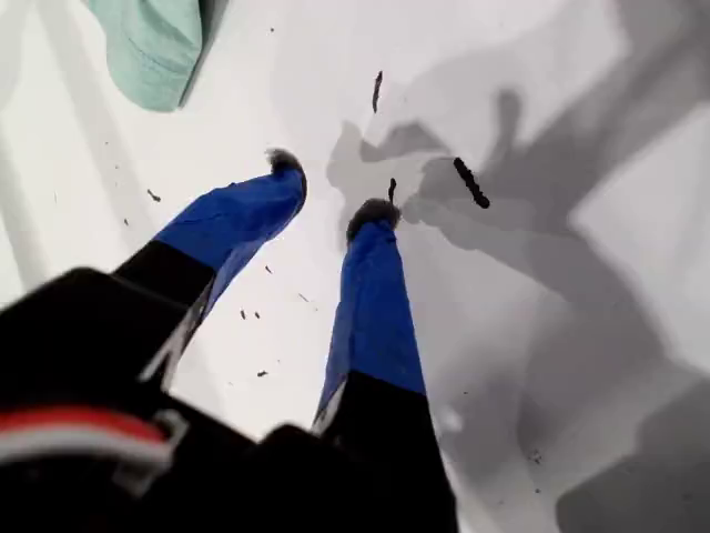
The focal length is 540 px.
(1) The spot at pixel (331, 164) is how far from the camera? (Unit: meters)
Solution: 0.190 meters
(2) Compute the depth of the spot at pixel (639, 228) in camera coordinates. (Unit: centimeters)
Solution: 13.4 centimeters
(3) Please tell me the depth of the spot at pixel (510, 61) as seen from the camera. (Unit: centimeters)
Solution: 14.4 centimeters
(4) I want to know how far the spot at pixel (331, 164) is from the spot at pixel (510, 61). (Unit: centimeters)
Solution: 7.0 centimeters
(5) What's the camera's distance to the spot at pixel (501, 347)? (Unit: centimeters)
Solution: 16.6 centimeters
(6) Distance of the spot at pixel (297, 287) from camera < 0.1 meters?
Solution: no
